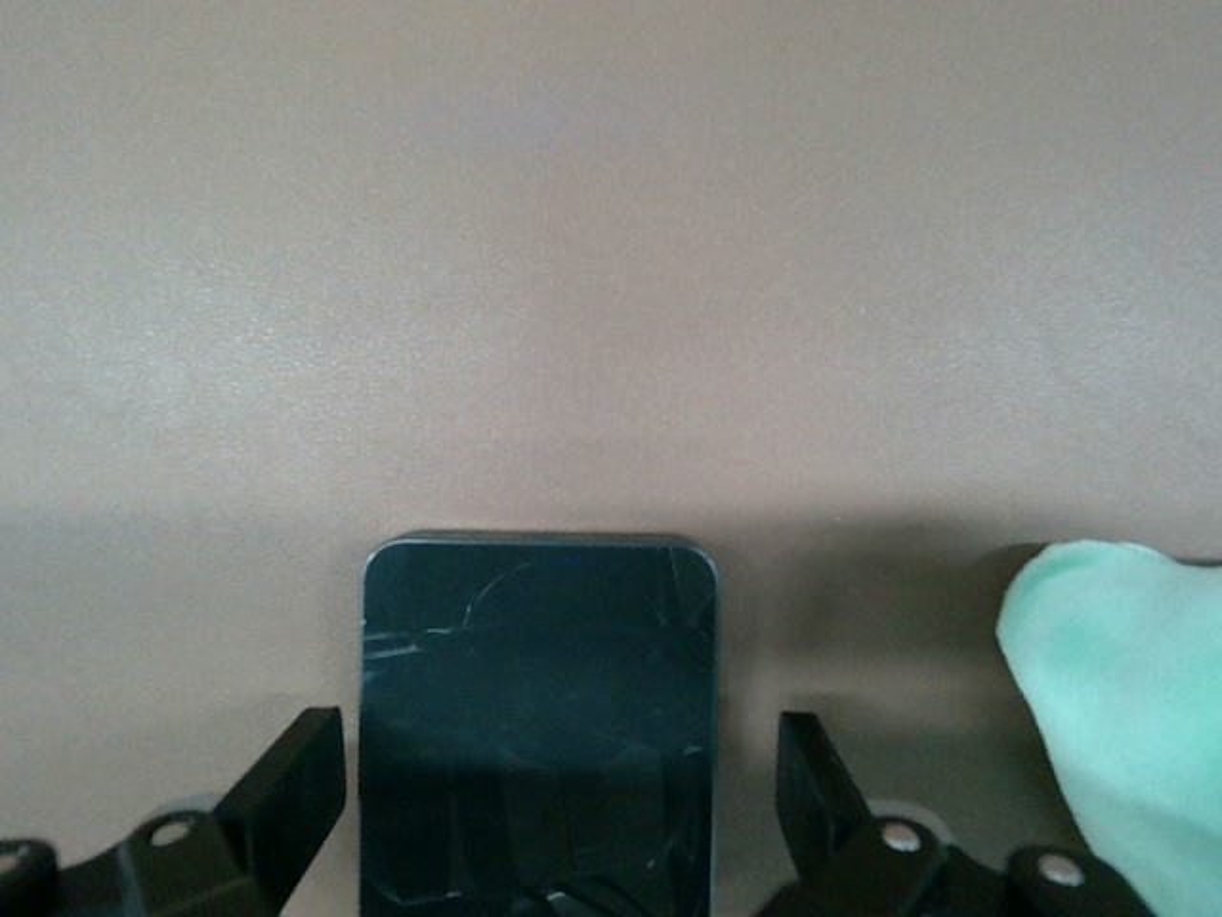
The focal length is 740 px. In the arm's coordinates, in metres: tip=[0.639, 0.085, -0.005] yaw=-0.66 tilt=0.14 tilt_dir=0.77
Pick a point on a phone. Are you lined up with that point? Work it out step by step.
Phone: pixel (539, 723)
Spot straight below the gripper: (567, 730)
Error right in the image ≈ -0.005 m
Error up in the image ≈ 0.006 m
Image right, in the arm's axes = (cos(yaw), sin(yaw)) = (cos(-0.66), sin(-0.66)) = (0.790, -0.613)
Image up, in the arm's axes = (-sin(yaw), cos(yaw)) = (0.613, 0.790)
Move = error right × image right + error up × image up = -0.005 × (0.790, -0.613) + 0.006 × (0.613, 0.790) = (0.000, 0.008) m
Goal = tip + move = (0.639, 0.085) + (0.000, 0.008) = (0.639, 0.093) m
Distance to move = √(0.000² + 0.008²) = 0.008 m
Lined up (within 0.02 m)? 0.008 < 0.02, so yes
